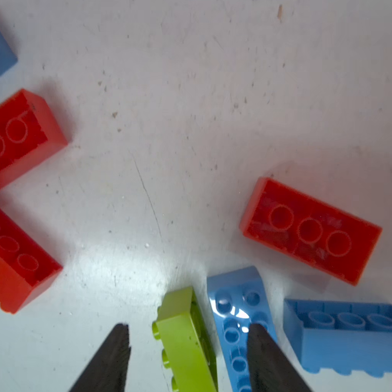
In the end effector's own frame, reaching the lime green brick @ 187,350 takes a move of 3 mm right, 44 mm down and 24 mm forward.
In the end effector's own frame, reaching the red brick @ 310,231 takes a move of 68 mm right, 8 mm up and 51 mm forward.
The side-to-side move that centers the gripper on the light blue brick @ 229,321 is 26 mm right.
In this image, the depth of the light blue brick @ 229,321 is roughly 145 mm.
